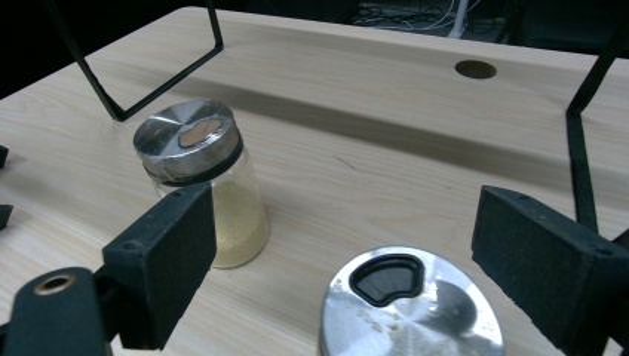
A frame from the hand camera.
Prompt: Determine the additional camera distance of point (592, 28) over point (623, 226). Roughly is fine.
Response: 660 millimetres

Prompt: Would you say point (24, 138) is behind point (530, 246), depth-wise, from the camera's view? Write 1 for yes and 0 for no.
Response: 1

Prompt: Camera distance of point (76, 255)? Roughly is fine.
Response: 248 millimetres

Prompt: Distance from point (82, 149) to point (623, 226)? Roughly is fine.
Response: 491 millimetres

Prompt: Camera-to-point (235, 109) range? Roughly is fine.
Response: 373 millimetres

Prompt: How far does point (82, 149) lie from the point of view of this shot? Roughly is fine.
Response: 339 millimetres

